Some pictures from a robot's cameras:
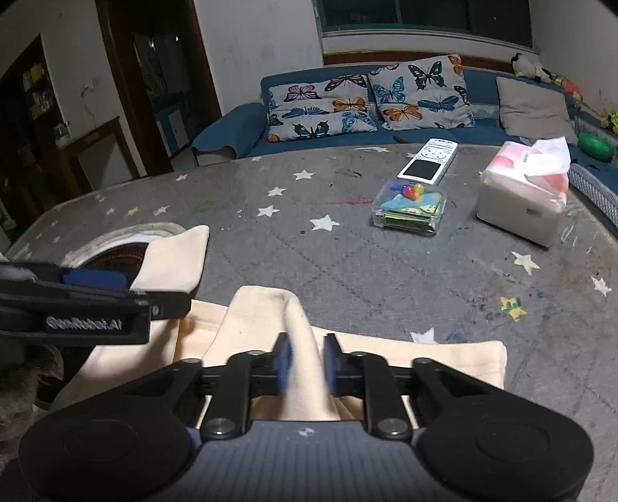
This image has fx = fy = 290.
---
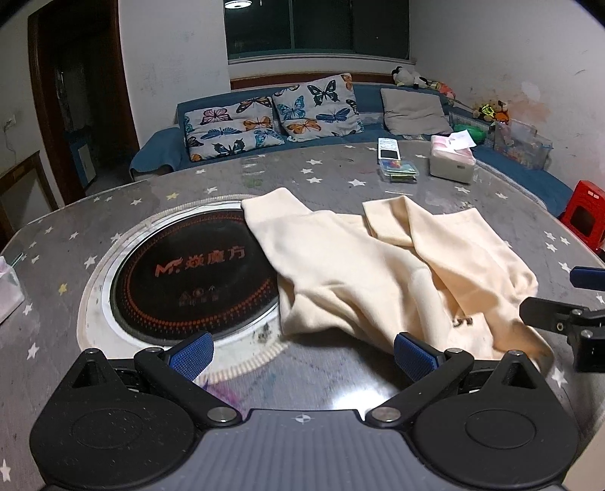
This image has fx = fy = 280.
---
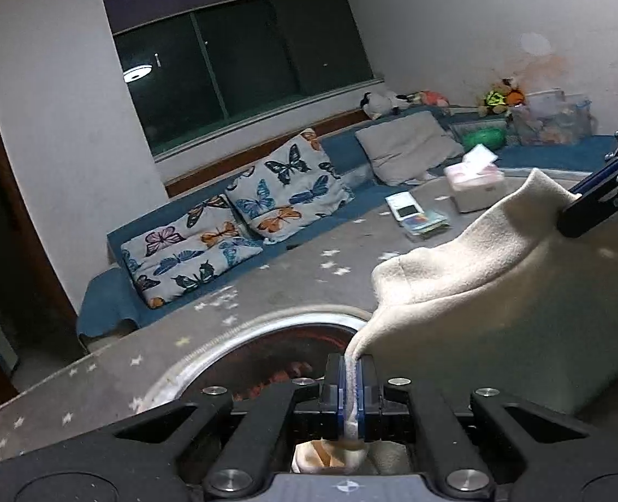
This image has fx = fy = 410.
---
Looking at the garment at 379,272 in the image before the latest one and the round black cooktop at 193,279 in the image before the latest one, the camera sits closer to the garment.
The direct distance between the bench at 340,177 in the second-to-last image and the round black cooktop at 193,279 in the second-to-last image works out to 0.29 m.
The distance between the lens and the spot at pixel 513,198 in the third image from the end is 0.21 m.
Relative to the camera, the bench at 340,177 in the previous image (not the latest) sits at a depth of 0.45 m.
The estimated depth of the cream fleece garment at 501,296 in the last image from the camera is 0.17 m.
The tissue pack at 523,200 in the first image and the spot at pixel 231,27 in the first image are 2.06 m apart.
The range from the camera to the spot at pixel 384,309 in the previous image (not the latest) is 0.19 m.
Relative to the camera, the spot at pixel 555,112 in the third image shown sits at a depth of 1.76 m.
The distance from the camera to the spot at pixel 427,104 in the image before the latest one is 1.90 m.
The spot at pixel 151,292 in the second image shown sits 0.27 m from the camera.
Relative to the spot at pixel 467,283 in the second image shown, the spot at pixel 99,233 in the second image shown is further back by 0.17 m.
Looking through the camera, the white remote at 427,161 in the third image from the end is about 0.34 m away.
